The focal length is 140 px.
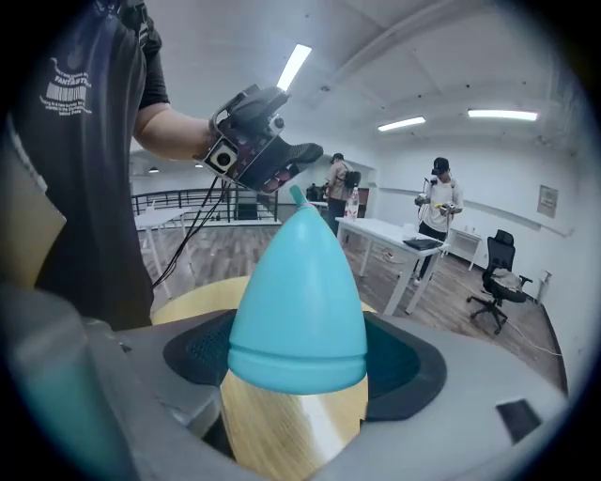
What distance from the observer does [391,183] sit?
17.845 ft

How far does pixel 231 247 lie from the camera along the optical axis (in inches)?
124.55

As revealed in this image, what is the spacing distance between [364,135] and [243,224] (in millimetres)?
6206

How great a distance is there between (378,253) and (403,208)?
3.406 meters

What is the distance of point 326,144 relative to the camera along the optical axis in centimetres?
479.0

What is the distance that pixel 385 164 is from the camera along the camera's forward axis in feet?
18.004

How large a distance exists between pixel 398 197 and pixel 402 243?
5936 millimetres

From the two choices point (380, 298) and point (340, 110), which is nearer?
point (380, 298)

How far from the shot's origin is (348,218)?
1648mm

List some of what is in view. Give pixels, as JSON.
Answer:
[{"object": "spray bottle", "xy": [298, 302]}]

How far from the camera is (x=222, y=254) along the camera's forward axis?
2806 millimetres

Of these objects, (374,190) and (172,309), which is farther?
(374,190)

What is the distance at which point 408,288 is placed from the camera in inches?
76.80

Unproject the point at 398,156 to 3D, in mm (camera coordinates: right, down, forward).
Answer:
(4240, -3540, 4773)

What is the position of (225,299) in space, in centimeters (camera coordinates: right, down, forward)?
(-24.6, 20.1, 43.9)

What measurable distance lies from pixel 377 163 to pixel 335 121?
2847 mm

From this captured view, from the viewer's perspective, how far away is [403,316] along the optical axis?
1422mm

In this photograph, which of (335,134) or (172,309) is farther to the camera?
(335,134)
